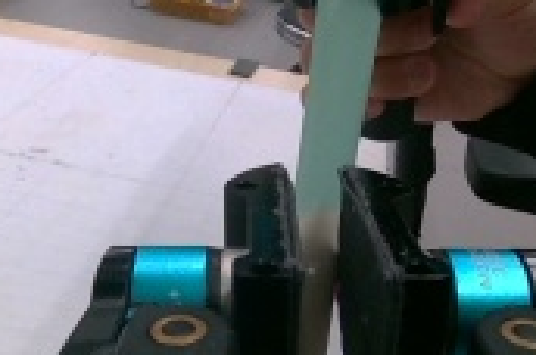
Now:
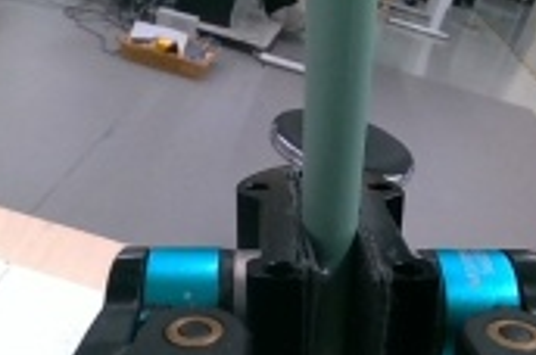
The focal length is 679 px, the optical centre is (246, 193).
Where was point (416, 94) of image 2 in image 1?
hidden
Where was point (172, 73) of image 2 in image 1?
[200, 20]
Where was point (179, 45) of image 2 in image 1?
out of view
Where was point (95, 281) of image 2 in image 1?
[38, 41]
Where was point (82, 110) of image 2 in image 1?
hidden
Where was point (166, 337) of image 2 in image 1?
on the gripper
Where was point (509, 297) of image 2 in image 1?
on the gripper
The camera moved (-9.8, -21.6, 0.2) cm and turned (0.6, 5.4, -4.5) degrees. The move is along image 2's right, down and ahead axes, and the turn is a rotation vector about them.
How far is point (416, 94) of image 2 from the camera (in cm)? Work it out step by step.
In image 1: hidden, so can't triangulate
Estimated depth ≈ 369.7 cm
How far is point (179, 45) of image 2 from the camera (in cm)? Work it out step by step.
In image 1: out of view, so can't triangulate
Estimated depth ≈ 289.6 cm
